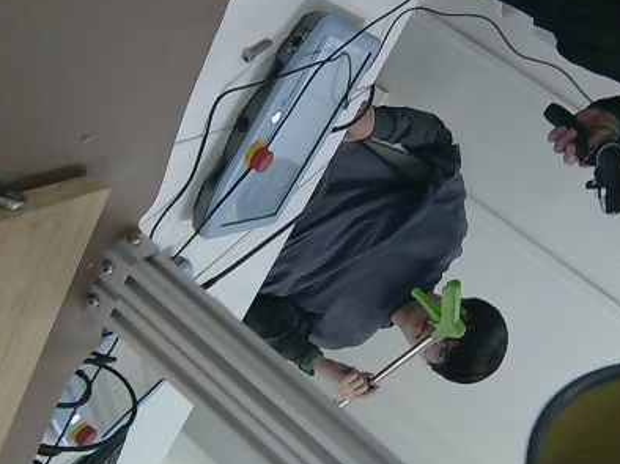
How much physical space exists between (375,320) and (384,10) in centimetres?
93.6

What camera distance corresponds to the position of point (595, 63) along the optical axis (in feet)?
4.241

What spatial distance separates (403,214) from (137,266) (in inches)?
48.35

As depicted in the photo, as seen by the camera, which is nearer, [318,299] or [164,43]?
[164,43]

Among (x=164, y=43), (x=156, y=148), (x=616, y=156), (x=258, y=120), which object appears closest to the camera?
(x=164, y=43)

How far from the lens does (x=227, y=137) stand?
827 millimetres

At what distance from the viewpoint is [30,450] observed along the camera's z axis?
25.26 inches

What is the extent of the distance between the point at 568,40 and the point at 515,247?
47.69 inches

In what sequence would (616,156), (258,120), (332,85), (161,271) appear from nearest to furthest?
(161,271) → (258,120) → (332,85) → (616,156)

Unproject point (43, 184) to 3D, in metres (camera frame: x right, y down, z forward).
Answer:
(-0.149, -0.027, 0.410)

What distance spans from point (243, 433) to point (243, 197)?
0.442m

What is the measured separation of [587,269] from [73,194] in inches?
85.59

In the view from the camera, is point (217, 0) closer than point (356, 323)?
Yes

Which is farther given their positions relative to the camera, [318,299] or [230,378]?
[318,299]

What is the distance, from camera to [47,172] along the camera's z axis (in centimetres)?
40.5

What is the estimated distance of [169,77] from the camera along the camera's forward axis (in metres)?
0.444

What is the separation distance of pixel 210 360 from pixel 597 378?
365 mm

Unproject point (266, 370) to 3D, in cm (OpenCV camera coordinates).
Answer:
(-2.8, 9.1, 48.5)

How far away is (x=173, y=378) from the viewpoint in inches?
20.29

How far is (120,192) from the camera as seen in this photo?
48.2 centimetres

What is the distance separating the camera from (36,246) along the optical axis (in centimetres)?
41.0

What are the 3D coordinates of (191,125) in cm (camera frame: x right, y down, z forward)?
(-12.1, -10.9, 74.3)

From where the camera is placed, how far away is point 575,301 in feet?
7.771
